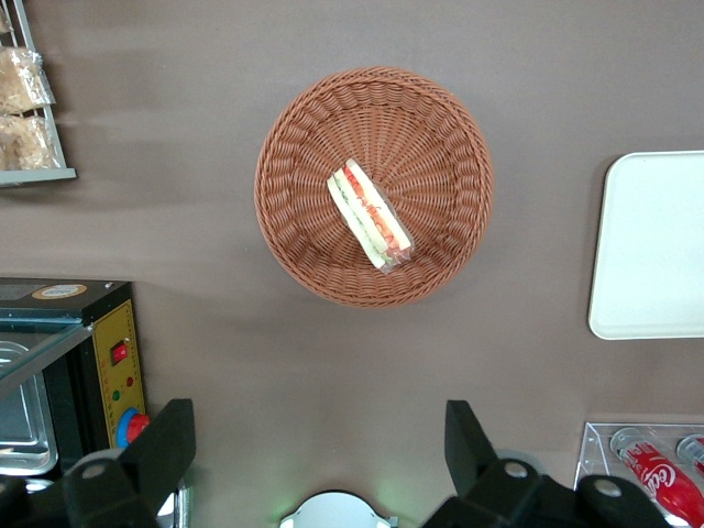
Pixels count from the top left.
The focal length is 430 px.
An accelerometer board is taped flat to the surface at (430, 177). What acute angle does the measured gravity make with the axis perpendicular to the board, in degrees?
2°.
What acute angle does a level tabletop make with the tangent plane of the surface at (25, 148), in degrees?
17°.
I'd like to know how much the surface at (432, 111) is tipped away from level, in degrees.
65°.
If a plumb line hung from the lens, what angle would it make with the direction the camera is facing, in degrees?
15°.
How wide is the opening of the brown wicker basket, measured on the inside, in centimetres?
27 centimeters.
